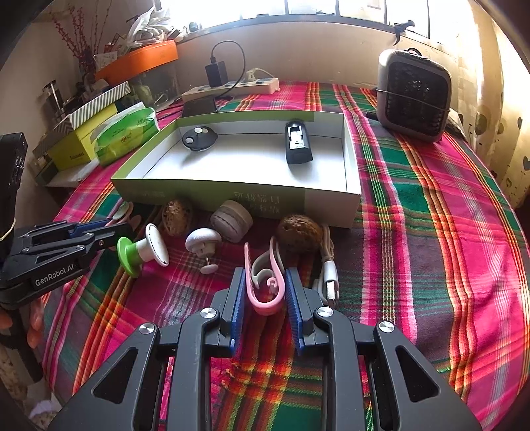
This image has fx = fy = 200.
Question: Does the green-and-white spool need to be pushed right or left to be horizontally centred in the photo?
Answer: Right.

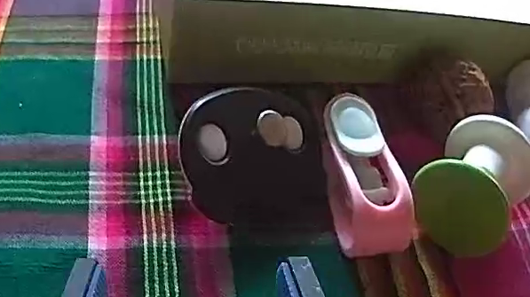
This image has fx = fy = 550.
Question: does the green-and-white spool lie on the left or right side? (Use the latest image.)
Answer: Right.

